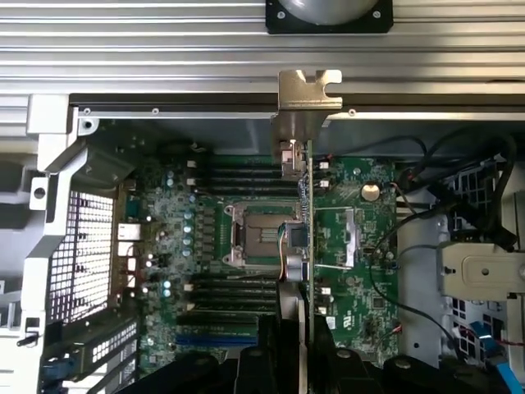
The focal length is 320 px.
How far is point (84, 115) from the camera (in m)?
0.230
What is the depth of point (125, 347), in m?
0.324
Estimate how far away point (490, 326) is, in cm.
29.1
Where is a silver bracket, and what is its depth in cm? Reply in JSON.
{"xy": [478, 271], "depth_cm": 27.2}
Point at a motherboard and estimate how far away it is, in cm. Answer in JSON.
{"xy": [207, 215], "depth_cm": 36.5}
